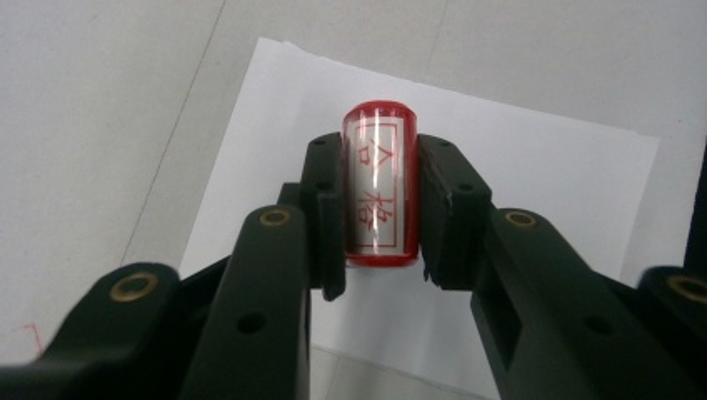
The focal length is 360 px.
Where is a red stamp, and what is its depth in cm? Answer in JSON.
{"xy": [379, 185], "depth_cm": 10.2}
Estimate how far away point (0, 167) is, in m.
0.149
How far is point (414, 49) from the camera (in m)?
0.147
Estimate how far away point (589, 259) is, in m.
0.132
